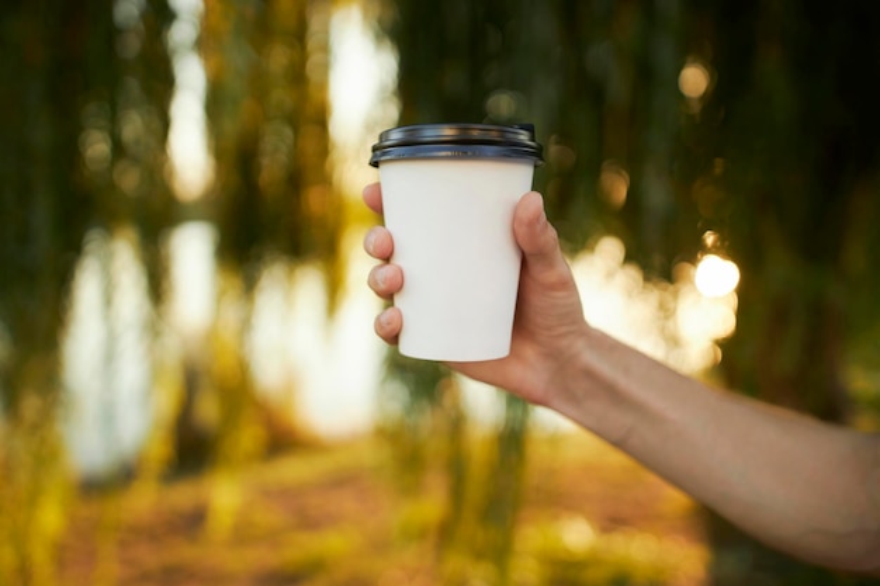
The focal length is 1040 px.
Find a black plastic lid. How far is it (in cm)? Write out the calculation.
Pixel: (457, 142)
Opposite edges: (373, 145), (537, 142)
Size in pixels = √((537 - 373)² + (145 - 142)²) = 164 px
Real size ≈ 8.0 cm
Depth = focal length × real size / size in pixels = 1040 × 8.0 / 164 = 50.7 cm
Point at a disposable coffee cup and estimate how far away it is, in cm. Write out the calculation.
Pixel: (454, 233)
Opposite edges: (454, 124), (454, 360)
Size in pixels = 360 - 124 = 236 px
Real size ≈ 12.0 cm
Depth = focal length × real size / size in pixels = 1040 × 12.0 / 236 = 52.9 cm
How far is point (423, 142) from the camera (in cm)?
50.7
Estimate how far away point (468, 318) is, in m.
0.54
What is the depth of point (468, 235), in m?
0.53
